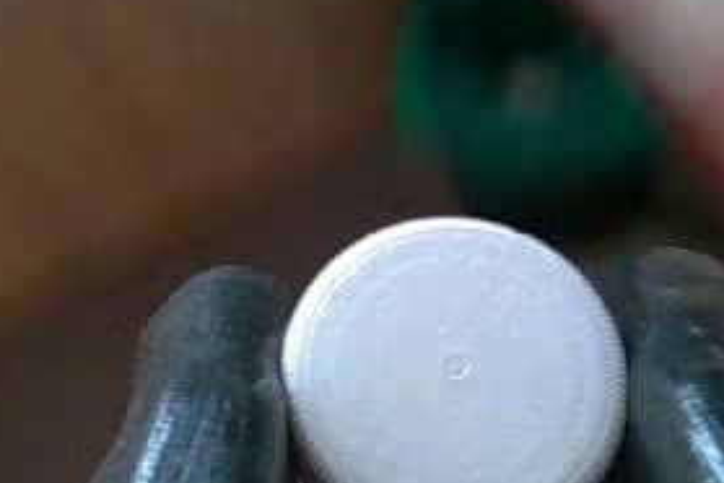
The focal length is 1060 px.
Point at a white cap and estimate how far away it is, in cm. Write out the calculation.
Location: (450, 354)
Edge pixels: (289, 398), (624, 398)
Size in the image = 624 - 289 = 335 px
Physical size ≈ 2.6 cm
Distance = focal length · physical size / size in the image = 1060 · 2.6 / 335 = 8.2 cm
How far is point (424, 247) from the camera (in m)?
0.089
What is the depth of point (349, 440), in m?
0.081
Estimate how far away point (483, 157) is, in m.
0.872
